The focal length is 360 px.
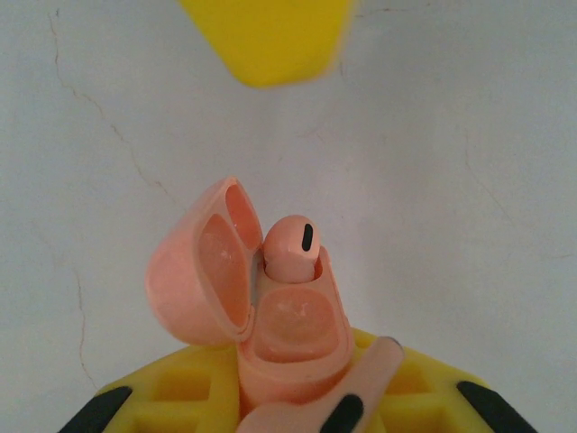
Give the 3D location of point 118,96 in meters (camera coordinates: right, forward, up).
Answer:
(-0.135, 0.278, 0.095)

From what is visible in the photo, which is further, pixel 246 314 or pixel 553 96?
pixel 553 96

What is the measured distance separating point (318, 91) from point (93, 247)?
211 millimetres

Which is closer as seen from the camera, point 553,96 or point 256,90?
point 553,96

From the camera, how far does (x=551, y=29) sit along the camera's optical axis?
7.00 inches

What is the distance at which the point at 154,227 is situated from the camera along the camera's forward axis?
0.852 feet

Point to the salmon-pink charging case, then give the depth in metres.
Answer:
[294, 356], 0.068 metres

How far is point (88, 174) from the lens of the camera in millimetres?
285

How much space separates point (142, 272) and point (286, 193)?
126mm

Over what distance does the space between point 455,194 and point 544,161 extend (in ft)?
0.144

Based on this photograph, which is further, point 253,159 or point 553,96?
point 253,159

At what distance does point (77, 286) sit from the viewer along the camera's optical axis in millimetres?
285

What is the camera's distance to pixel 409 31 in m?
0.202

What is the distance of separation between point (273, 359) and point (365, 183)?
15.5 centimetres

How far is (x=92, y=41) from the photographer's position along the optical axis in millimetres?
291

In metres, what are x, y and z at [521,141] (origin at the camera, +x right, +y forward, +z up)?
(0.119, 0.180, 0.038)

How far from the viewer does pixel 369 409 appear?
55mm

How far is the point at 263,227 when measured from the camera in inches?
9.01
